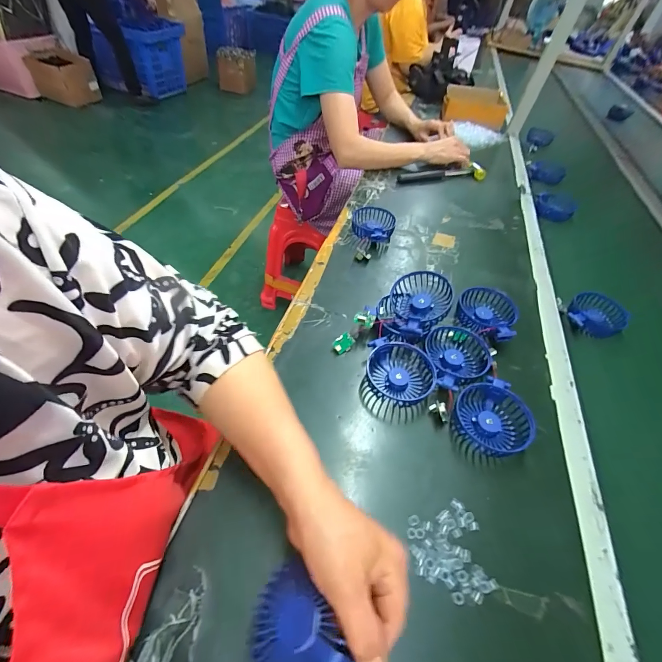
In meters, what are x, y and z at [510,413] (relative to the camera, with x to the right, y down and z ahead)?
(0.223, 0.102, 0.418)

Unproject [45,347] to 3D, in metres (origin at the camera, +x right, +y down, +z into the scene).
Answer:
(-0.154, 0.009, 0.181)

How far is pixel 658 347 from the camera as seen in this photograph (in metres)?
0.669

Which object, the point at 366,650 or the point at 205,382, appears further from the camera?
the point at 205,382

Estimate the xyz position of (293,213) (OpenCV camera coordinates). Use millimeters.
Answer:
(-128, -401, 1151)

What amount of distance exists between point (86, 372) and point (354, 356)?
333mm

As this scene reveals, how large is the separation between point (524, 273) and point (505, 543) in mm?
454

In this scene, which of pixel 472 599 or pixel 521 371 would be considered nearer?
pixel 472 599

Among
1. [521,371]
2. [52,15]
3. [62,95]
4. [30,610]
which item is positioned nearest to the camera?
[30,610]

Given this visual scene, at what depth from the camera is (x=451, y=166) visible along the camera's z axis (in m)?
0.868

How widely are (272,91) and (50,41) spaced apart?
76.78 inches

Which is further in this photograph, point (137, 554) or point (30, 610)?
point (137, 554)

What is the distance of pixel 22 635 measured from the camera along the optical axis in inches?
6.47

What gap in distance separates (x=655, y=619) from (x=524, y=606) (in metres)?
0.466

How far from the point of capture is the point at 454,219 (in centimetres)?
73.1

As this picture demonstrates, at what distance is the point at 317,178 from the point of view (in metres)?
0.987

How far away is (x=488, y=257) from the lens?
64.3cm

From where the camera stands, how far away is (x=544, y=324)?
540 mm

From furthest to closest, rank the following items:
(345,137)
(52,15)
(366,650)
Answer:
(52,15)
(345,137)
(366,650)

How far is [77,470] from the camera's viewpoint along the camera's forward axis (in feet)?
0.688

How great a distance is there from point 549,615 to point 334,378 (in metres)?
0.317

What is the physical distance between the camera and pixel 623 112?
55.49 inches

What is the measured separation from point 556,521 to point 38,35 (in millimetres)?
2923
